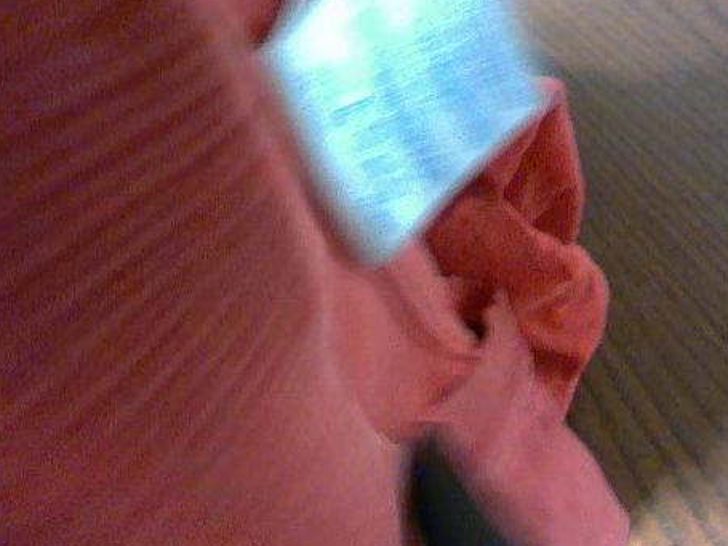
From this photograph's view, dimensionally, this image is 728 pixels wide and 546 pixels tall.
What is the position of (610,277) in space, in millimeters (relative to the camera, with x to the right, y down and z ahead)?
(118, 2, 247)

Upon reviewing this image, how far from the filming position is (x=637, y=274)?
24.3 cm

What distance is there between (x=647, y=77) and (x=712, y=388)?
0.169 m

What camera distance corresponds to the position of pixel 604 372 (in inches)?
9.13

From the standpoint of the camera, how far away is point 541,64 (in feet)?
1.007

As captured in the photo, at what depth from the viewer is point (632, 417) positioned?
0.726ft

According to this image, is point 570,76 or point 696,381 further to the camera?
point 570,76

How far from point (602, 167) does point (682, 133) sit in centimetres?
4.2

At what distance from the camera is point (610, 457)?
21.8 centimetres

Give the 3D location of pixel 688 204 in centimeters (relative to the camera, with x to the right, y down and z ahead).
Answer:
(15.7, -3.3, 24.8)

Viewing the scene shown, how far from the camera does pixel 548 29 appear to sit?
31.6 cm

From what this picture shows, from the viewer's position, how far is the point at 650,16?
0.969 feet

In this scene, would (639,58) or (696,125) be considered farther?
(639,58)

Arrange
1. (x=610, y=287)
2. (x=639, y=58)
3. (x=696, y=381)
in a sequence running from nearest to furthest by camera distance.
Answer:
1. (x=696, y=381)
2. (x=610, y=287)
3. (x=639, y=58)

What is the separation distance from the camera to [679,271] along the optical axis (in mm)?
238

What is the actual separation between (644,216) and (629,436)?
10.6 cm

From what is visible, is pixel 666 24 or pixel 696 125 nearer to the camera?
pixel 696 125

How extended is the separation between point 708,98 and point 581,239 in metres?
0.101

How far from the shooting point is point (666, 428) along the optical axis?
0.707 ft

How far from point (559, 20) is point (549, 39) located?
1.5 cm

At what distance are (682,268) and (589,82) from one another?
0.394ft

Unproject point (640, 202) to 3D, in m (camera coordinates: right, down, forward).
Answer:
(0.138, -0.035, 0.256)

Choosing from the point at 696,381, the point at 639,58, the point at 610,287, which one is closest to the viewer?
the point at 696,381
